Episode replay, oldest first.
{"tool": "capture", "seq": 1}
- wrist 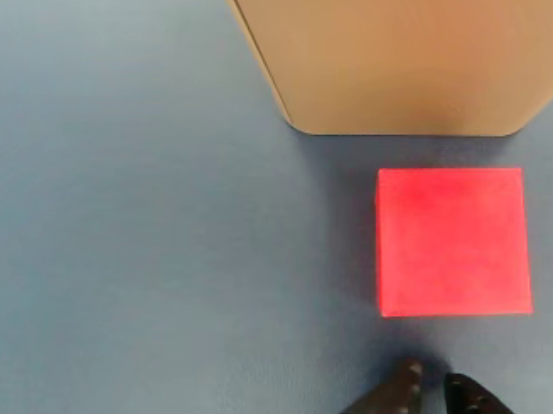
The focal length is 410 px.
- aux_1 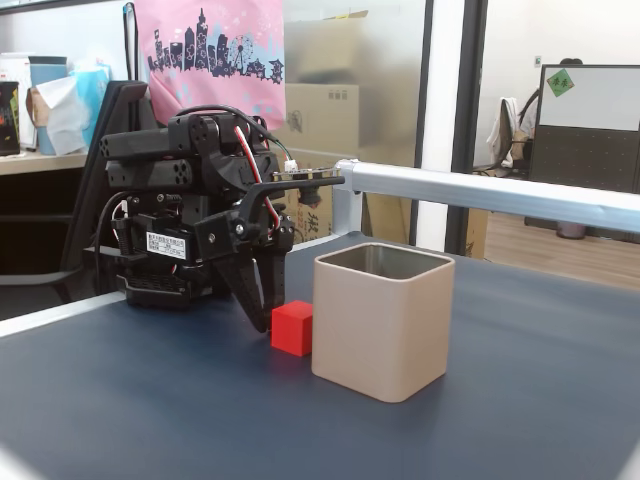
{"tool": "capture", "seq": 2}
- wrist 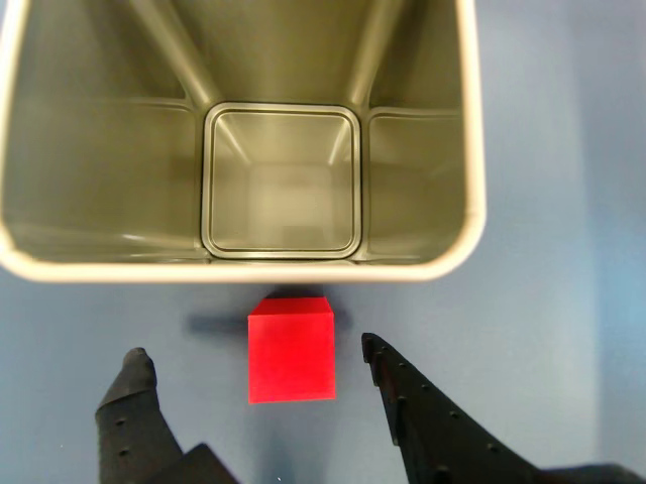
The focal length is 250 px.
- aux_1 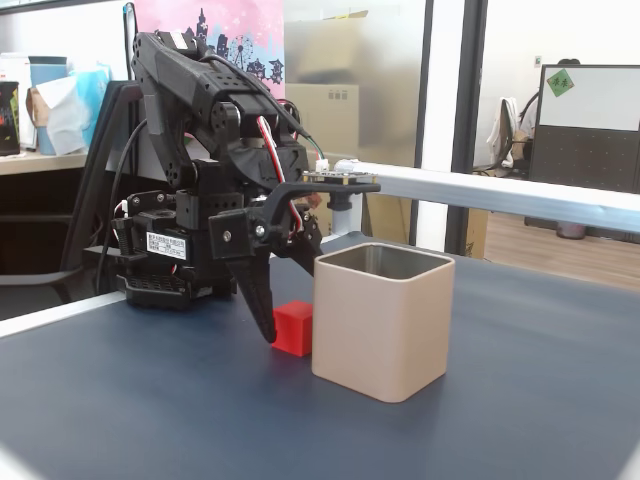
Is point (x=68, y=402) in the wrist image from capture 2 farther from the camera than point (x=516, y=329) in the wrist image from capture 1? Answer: Yes
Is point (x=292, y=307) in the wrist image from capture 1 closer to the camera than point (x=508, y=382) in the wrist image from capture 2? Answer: Yes
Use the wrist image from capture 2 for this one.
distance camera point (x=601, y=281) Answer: 15.5 cm
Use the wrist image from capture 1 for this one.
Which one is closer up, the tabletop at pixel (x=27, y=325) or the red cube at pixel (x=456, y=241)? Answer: The red cube
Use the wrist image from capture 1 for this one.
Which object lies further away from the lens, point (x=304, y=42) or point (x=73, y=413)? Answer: Point (x=73, y=413)
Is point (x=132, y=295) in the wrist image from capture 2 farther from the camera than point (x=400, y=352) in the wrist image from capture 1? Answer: Yes
